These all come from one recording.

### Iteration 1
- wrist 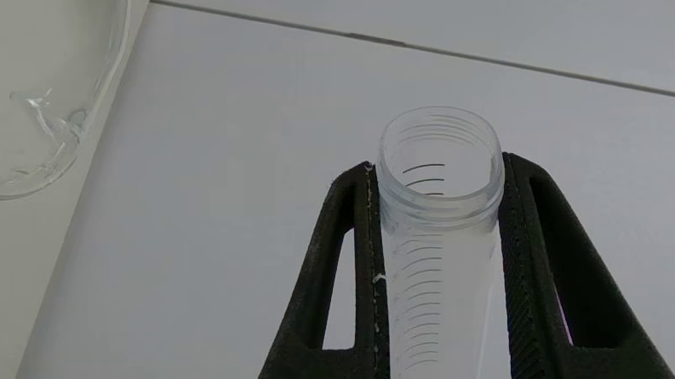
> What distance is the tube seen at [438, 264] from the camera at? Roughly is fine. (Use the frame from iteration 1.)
It's about 6 inches away.

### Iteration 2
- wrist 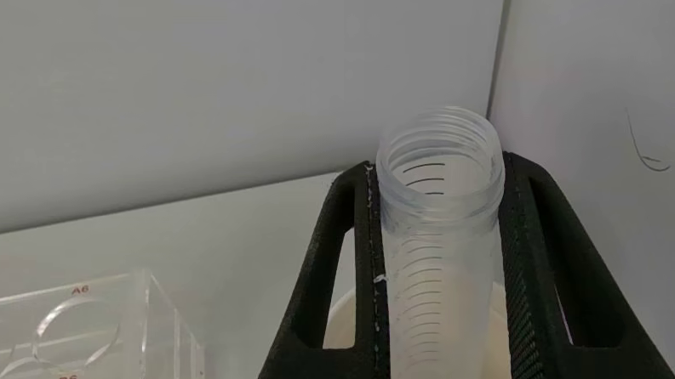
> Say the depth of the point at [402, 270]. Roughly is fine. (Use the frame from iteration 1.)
Roughly 6 inches from the viewpoint.
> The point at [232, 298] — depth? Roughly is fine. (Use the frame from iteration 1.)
14 inches, roughly.
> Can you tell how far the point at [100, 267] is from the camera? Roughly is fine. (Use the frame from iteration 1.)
Looks like 14 inches.
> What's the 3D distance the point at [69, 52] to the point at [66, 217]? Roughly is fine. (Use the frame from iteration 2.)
About 5 inches, straight-line.
